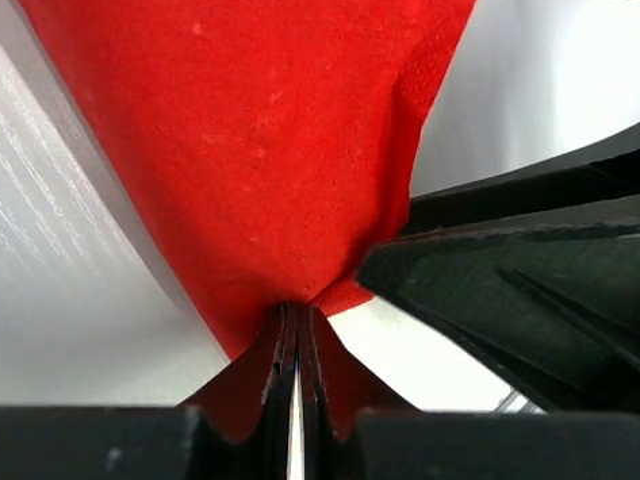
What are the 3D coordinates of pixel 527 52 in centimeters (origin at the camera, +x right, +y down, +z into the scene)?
(7.6, -6.9, 19.8)

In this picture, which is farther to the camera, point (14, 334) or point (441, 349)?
point (441, 349)

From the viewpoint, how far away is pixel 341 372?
0.097 m

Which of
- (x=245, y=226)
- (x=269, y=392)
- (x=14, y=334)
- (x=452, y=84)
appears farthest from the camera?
(x=452, y=84)

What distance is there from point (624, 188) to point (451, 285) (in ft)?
0.185

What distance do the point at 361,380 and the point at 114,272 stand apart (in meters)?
0.066

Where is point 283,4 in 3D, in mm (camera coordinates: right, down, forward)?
(-9, -59, 134)

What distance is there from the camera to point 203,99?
0.412 feet

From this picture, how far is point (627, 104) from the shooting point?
0.248 m

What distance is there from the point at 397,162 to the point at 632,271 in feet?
0.216

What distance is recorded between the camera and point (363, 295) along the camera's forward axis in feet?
0.526

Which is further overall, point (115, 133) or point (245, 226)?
point (245, 226)

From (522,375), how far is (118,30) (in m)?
0.124

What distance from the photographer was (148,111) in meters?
0.118

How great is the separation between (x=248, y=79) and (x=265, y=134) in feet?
0.047

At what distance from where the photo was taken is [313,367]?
10.1 centimetres

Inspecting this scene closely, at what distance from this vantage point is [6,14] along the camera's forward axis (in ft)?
0.333

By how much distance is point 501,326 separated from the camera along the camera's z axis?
0.136 m

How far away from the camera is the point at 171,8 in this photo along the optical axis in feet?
0.377

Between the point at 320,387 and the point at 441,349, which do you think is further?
the point at 441,349

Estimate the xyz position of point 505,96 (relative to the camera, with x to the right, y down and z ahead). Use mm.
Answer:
(67, -52, 195)

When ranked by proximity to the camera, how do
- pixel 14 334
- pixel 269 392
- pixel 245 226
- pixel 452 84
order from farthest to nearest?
pixel 452 84
pixel 245 226
pixel 14 334
pixel 269 392

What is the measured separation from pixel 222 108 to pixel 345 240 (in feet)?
0.161
